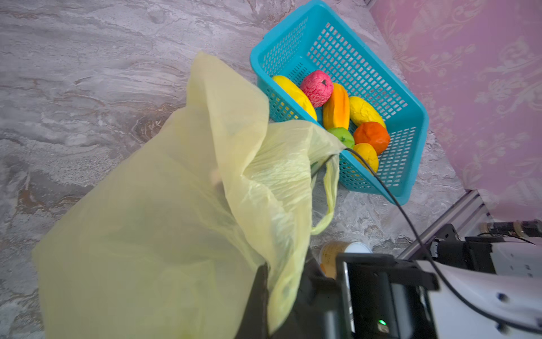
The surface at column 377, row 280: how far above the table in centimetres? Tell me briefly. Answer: Its height is 18.6cm.
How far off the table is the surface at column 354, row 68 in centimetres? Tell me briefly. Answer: Its height is 6.4cm.
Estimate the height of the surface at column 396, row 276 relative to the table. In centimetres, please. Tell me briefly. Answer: It's 19.8cm up.
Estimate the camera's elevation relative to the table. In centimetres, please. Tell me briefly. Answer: The camera is at 32.9cm.
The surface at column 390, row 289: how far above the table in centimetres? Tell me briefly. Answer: Its height is 19.2cm.
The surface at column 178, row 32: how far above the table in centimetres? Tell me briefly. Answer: Its height is 0.0cm.
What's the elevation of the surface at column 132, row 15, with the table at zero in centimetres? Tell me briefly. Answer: It's 0.0cm up.
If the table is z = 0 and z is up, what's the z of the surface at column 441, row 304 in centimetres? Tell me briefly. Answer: It's 21.7cm up.
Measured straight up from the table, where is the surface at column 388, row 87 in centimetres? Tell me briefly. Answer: It's 8.2cm up.
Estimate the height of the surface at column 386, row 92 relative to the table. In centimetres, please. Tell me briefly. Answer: It's 7.7cm up.
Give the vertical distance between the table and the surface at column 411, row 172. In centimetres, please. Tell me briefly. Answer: It's 10.5cm up.
